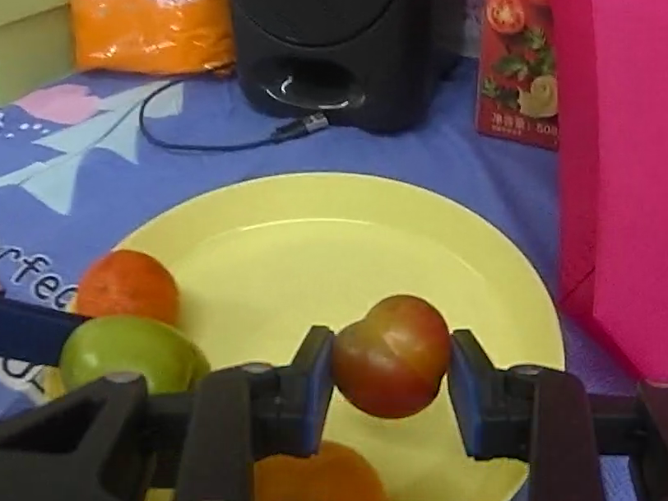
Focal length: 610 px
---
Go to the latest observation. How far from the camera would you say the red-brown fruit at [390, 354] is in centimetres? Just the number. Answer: 12.5
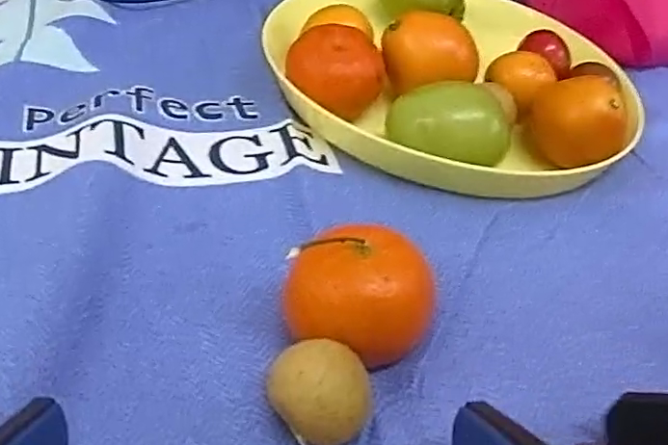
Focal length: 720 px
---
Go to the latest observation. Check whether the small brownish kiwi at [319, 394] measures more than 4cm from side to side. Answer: No.
